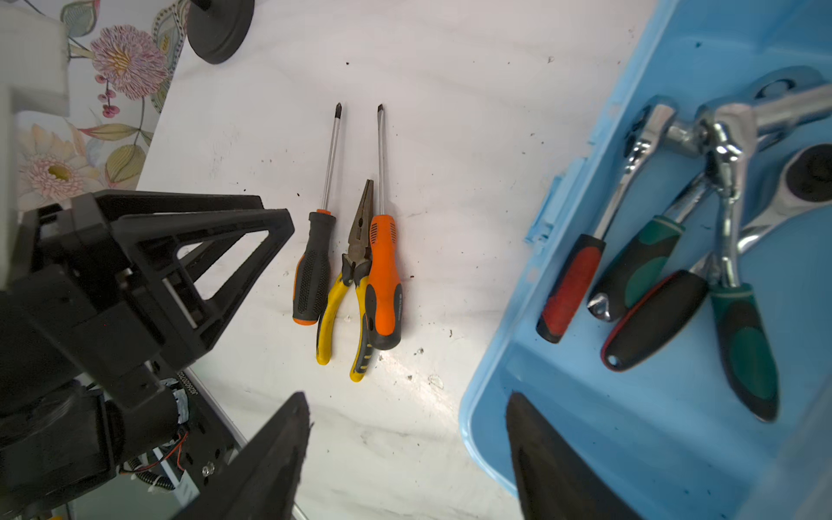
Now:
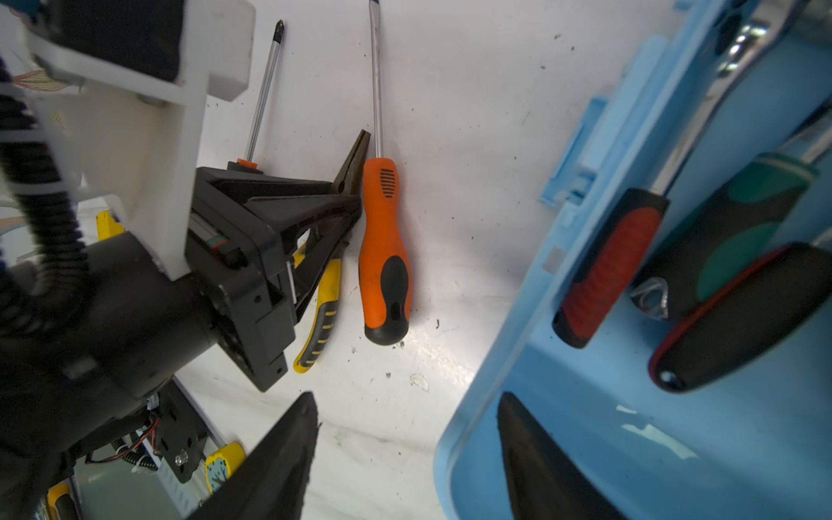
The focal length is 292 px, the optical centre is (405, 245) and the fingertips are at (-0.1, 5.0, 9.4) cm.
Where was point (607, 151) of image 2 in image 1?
[558, 212]
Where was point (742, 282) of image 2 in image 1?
[652, 295]
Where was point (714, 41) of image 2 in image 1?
[623, 149]
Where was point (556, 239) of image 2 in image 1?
[532, 268]
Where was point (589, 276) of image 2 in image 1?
[558, 293]
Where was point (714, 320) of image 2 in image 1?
[637, 319]
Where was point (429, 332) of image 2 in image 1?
[444, 340]
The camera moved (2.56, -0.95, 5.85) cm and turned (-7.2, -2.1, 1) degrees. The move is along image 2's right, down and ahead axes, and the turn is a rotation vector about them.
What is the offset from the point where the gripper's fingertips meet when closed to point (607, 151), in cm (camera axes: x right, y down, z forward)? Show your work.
In image 1: (558, 212)
Lens distortion: small
With the camera's turn undone = (558, 212) rotated by (7.2, 2.1, -1) degrees = (575, 170)
Parallax in x = 575 - 607 = -32 px
Pixels from centre = 575 - 405 = 170 px
Depth = (focal length * move right - pixels from centre * move ahead) / parallax = (292 * 2.56 - 170 * 5.85) / (-32) = (747.52 - 994.5) / (-32) = -246.98 / (-32) = 7.7 cm
Right of the camera: about 5.4 cm
Down from the camera: about -2.3 cm
From the fingertips = (right, down, depth) - fingertips = (5.4, -2.3, 7.7) - (-0.1, 5.0, 9.4) = (5.5, -7.3, -1.7) cm
Between the fingers? no
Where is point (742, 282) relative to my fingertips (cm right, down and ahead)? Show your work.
In image 1: (652, 295)
Lens distortion: small
With the camera's turn undone = (652, 295) rotated by (7.2, 2.1, -1) degrees = (668, 254)
Parallax in x = 668 - 742 = -74 px
Pixels from centre = 668 - 405 = 263 px
Depth = (focal length * move right - pixels from centre * move ahead) / parallax = (292 * 2.56 - 263 * 5.85) / (-74) = (747.52 - 1538.55) / (-74) = -791.03 / (-74) = 10.7 cm
Right of the camera = (x - centre x) * depth / focal length = (742 - 405) * 10.7 / 292 = 12.3 cm
Down from the camera = (y - centre y) * depth / focal length = (282 - 245) * 10.7 / 292 = 1.4 cm
From the fingertips = (right, down, depth) - fingertips = (12.3, 1.4, 10.7) - (-0.1, 5.0, 9.4) = (12.4, -3.6, 1.3) cm
Between the fingers? no
